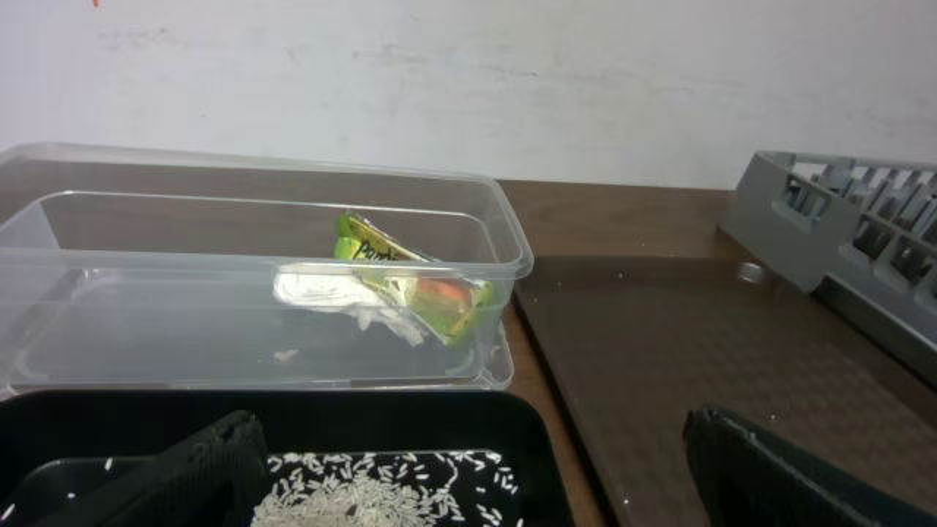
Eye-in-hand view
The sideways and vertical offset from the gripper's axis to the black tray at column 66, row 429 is 20 cm left and 10 cm down.
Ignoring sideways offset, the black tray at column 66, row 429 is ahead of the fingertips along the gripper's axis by 10 cm.
